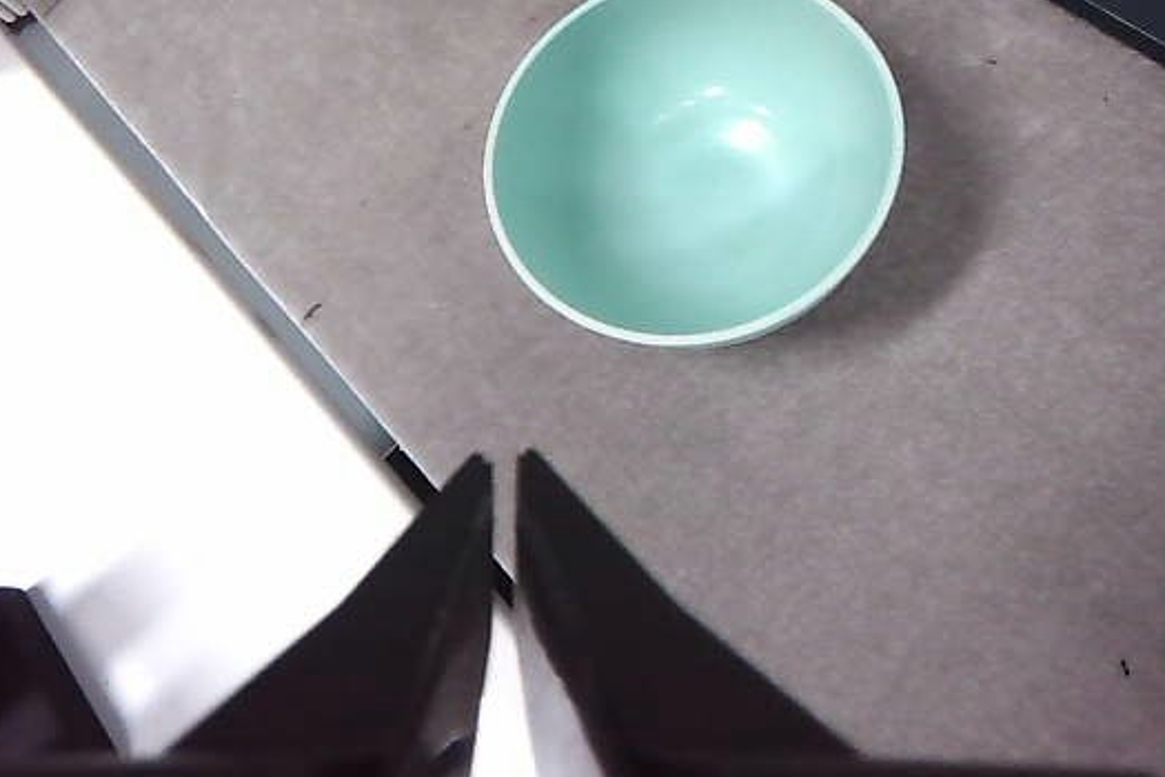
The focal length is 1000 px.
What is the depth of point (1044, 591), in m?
0.271
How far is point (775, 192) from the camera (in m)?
0.331
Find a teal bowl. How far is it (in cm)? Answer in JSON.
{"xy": [695, 143], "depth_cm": 34.4}
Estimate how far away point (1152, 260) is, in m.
0.289
